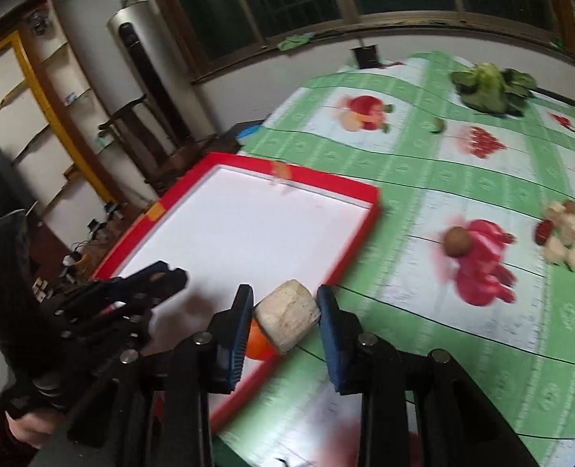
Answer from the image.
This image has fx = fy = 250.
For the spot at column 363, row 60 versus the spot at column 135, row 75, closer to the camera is the spot at column 363, row 60.
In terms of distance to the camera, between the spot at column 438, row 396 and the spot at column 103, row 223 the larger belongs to the spot at column 103, row 223.
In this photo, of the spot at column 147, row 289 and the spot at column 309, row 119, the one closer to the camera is the spot at column 147, row 289.
